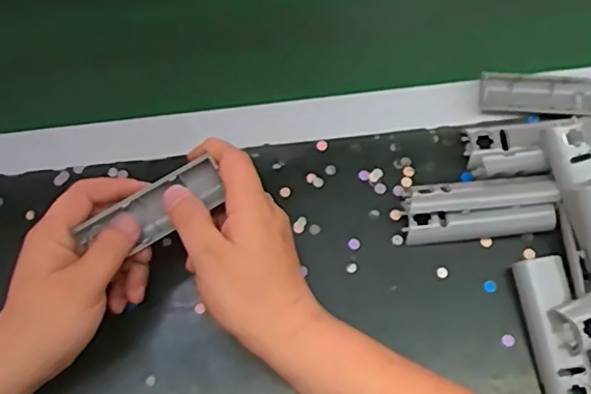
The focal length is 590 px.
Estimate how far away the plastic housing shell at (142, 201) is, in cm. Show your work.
Endpoints: (76, 250), (218, 170)
Real size ≈ 10.9 cm
Size in the image = sqrt((218 - 76)^2 + (250 - 170)^2) = 163 px
Distance = focal length * real size / size in the image = 590 * 10.9 / 163 = 39.5 cm
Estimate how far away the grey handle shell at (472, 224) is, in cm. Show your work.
Endpoints: (407, 231), (556, 218)
Real size ≈ 10.7 cm
Size in the image = sqrt((556 - 407)^2 + (231 - 218)^2) = 150 px
Distance = focal length * real size / size in the image = 590 * 10.7 / 150 = 42.1 cm
